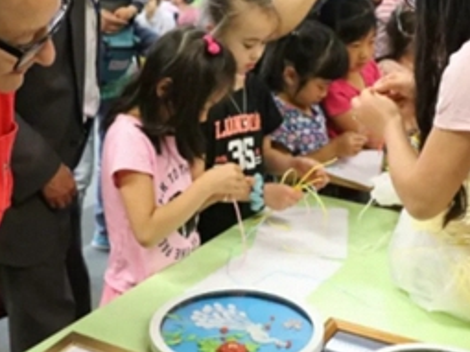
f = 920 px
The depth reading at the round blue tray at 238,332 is 1.84 m.
